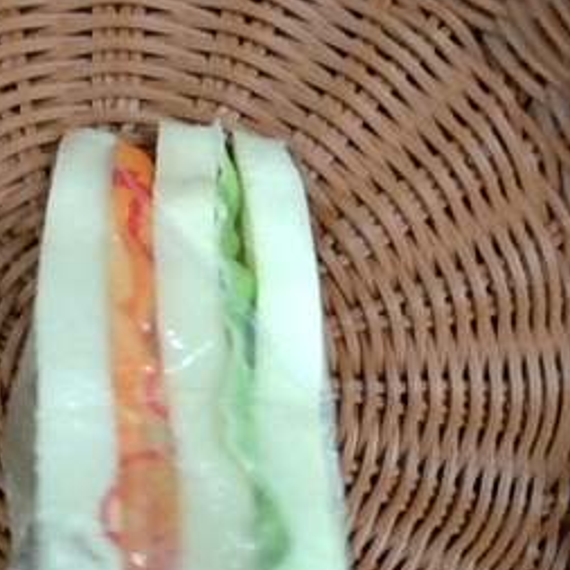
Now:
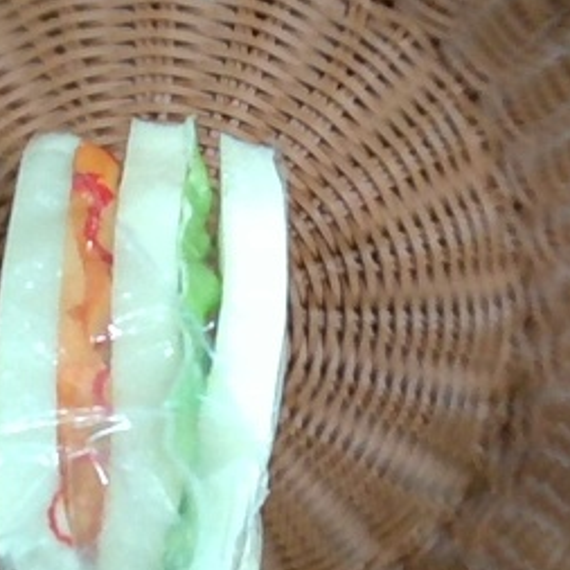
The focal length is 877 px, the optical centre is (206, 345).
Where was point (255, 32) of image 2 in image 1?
[248, 20]
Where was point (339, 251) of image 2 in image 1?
[357, 301]
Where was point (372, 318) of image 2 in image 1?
[399, 387]
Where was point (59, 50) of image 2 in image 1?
out of view
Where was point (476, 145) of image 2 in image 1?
[531, 166]
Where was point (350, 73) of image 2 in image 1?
[370, 72]
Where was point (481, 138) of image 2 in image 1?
[536, 157]
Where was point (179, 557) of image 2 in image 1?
moved
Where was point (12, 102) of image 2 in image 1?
out of view
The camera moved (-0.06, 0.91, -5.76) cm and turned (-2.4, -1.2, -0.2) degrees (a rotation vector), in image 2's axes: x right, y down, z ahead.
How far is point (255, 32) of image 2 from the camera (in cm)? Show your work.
Same point in image 1: (248, 20)
Lens distortion: small
Without the rotation = (248, 20) rotated by (2.4, 1.2, 0.2) degrees = (269, -23)
Shift in y = -23 - 32 = -55 px
Pixels from centre = -23 - 345 = -368 px
Depth = (focal length * move down - pixels from centre * move ahead) / shift = (877 * 0.91 - (-368) * (-5.76)) / (-55) = (798.07 - 2119.68) / (-55) = -1321.61 / (-55) = 24.0 cm
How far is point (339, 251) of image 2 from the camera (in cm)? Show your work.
Same point in image 1: (357, 301)
Lens distortion: small
Without the rotation = (357, 301) rotated by (2.4, 1.2, 0.2) degrees = (377, 264)
Shift in x = 377 - 339 = 38 px
Pixels from centre = 377 - 206 = 171 px
Depth = (focal length * move right - pixels from centre * move ahead) / shift = (877 * (-0.06) - 171 * (-5.76)) / 38 = (-52.62 - (-984.96)) / 38 = 932.34 / 38 = 24.5 cm
